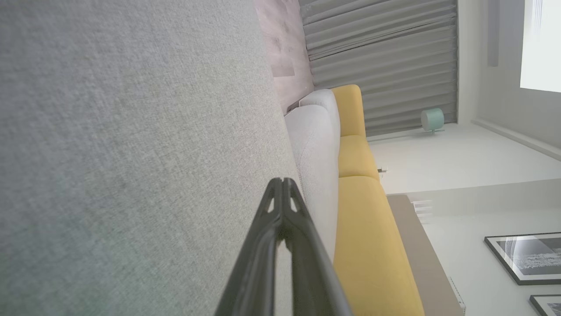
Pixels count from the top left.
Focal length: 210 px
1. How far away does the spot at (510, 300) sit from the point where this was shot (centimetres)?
It's about 112.5cm away.
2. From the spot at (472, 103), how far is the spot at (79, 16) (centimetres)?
I'd say 412.5cm.
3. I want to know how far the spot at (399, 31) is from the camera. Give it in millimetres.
It's about 2890mm away.
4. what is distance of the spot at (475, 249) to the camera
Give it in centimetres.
It's roughly 148.4cm from the lens.
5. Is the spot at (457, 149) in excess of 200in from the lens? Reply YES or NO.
NO
